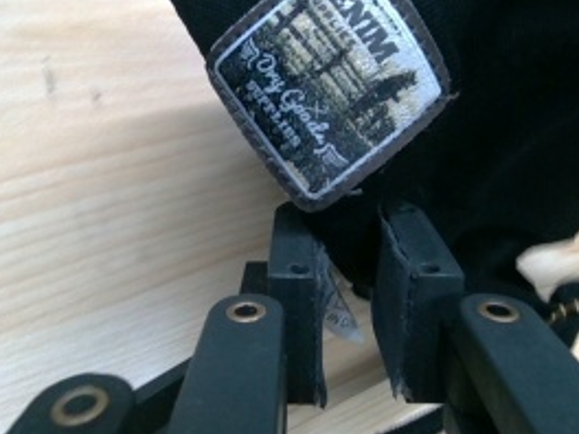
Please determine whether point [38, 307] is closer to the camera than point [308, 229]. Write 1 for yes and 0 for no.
0
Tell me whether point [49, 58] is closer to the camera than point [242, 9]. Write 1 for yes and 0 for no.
0
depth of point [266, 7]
3.3 inches
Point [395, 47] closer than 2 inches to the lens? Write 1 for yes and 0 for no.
0
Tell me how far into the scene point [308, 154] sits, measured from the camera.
3.5 inches
